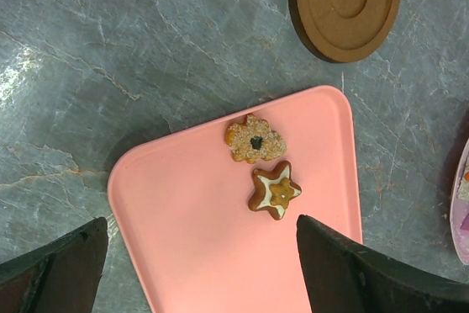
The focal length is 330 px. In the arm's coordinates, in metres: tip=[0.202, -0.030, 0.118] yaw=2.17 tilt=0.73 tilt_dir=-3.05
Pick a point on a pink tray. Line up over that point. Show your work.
Pink tray: at (218, 267)
Where the gripper would land: (144, 178)
Offset right in the image ≈ 0.062 m
Offset up in the image ≈ -0.087 m
Image right, in the arm's axes = (cos(yaw), sin(yaw)) = (cos(2.17), sin(2.17)) = (-0.564, 0.826)
Image up, in the arm's axes = (-sin(yaw), cos(yaw)) = (-0.826, -0.564)
Move = offset right × image right + offset up × image up = 0.062 × (-0.564, 0.826) + (-0.087) × (-0.826, -0.564) = (0.037, 0.100) m
New position = tip + move = (0.202, -0.030) + (0.037, 0.100) = (0.239, 0.070) m
Distance to move = √(0.037² + 0.100²) = 0.107 m
Lined up already (within 0.02 m)? 0.107 ≥ 0.02, so no
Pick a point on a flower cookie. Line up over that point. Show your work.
Flower cookie: at (251, 139)
Where the gripper would land: (144, 178)
Offset right in the image ≈ 0.084 m
Offset up in the image ≈ 0.026 m
Image right, in the arm's axes = (cos(yaw), sin(yaw)) = (cos(2.17), sin(2.17)) = (-0.564, 0.826)
Image up, in the arm's axes = (-sin(yaw), cos(yaw)) = (-0.826, -0.564)
Move = offset right × image right + offset up × image up = 0.084 × (-0.564, 0.826) + 0.026 × (-0.826, -0.564) = (-0.069, 0.055) m
New position = tip + move = (0.202, -0.030) + (-0.069, 0.055) = (0.133, 0.025) m
Distance to move = √((-0.069)² + 0.055²) = 0.088 m
Lined up already (within 0.02 m)? 0.088 ≥ 0.02, so no
